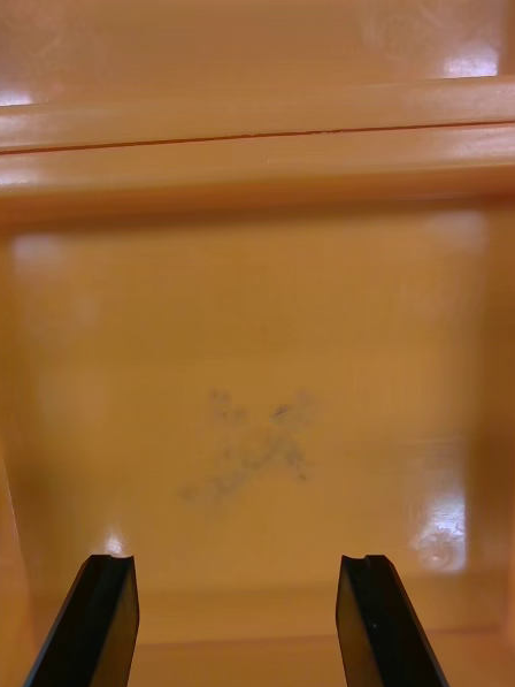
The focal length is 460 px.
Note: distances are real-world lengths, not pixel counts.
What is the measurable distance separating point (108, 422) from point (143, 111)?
0.163 m

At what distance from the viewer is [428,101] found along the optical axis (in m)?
0.163

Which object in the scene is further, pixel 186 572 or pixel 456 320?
pixel 186 572

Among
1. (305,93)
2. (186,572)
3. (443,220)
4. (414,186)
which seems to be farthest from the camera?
(186,572)

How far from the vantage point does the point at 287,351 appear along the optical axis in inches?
9.73

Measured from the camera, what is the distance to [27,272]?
9.14 inches

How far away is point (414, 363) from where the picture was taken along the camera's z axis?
25.2 centimetres

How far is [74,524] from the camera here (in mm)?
264

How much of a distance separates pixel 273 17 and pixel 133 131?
0.105 m

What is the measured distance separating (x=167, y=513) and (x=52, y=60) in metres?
0.245

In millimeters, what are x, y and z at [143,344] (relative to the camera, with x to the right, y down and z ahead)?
(-62, 1, 243)

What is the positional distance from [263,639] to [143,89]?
1.069ft

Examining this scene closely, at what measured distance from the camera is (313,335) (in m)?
0.246

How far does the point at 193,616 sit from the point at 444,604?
16.0 cm

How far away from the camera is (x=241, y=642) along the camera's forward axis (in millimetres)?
287

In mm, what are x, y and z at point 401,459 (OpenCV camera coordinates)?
(84, 67, 265)

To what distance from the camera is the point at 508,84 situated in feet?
0.535

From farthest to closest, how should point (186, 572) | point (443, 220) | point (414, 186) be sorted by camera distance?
point (186, 572), point (443, 220), point (414, 186)

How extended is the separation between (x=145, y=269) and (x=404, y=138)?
0.136 metres

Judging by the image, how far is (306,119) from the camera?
0.532 ft

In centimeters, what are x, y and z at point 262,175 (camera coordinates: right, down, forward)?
(0.2, -6.1, 16.7)

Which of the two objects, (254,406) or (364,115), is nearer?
(364,115)
